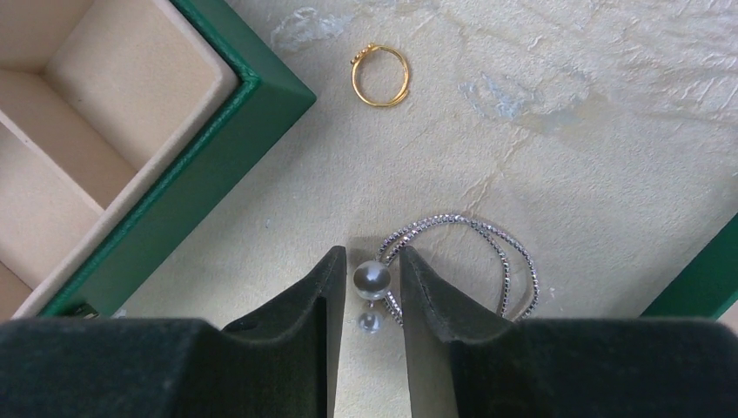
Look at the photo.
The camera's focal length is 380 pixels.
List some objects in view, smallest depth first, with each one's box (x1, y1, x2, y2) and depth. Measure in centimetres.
- green jewelry box: [642, 216, 738, 320]; 13.8 cm
- silver chain necklace: [353, 213, 540, 334]; 15.1 cm
- green jewelry box: [0, 0, 316, 320]; 16.0 cm

